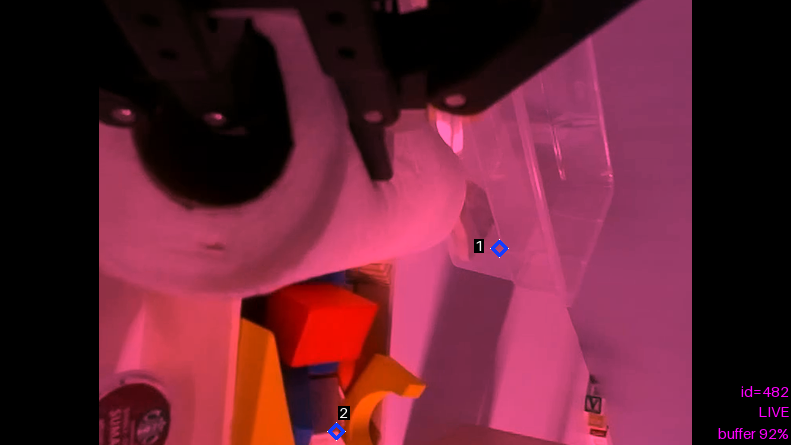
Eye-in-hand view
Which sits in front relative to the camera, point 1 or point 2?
point 2
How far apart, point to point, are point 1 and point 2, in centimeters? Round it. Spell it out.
twenty-five centimetres
